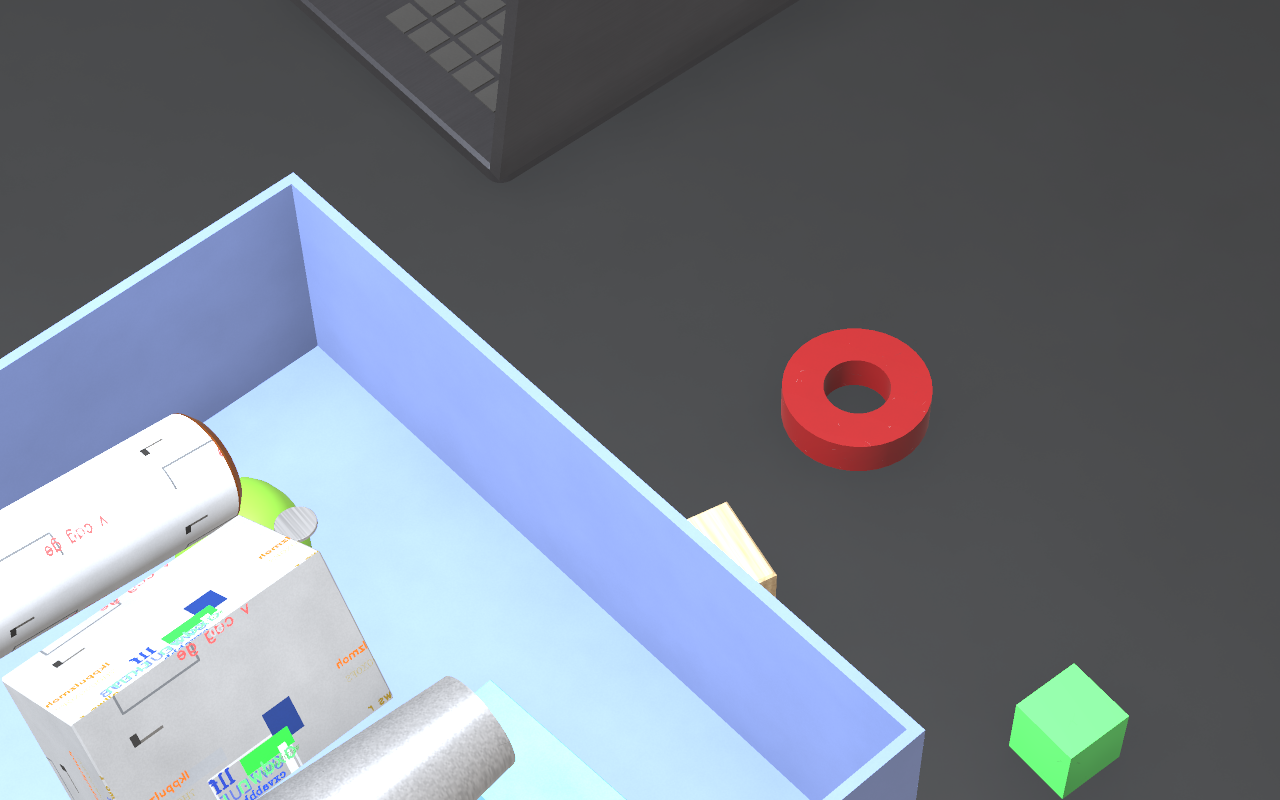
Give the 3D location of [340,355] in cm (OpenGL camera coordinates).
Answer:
(-14.4, 2.1, -134.5)

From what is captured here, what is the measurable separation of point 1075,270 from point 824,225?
127 millimetres

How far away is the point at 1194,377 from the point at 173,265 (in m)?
0.488

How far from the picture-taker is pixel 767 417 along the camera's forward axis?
133.6 cm

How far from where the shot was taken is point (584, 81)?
1.402m

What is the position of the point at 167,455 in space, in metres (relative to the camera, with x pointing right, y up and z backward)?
(-0.199, -0.023, -1.179)

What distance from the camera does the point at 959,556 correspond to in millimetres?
1286

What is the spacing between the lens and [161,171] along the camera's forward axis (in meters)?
1.438

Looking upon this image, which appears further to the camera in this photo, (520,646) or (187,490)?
(520,646)

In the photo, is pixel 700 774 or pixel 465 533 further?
pixel 465 533

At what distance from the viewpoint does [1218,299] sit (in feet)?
4.520

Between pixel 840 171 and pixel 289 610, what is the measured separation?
45.0 centimetres

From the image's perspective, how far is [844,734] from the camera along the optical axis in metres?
1.139

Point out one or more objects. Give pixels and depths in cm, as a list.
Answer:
- coin (296, 523): 122.5 cm

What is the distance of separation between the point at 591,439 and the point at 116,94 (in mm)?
427

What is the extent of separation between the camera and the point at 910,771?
1.108 m

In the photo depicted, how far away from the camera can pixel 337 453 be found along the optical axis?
1322 mm

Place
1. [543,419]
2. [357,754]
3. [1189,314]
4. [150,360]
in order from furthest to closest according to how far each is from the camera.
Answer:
[1189,314]
[150,360]
[543,419]
[357,754]
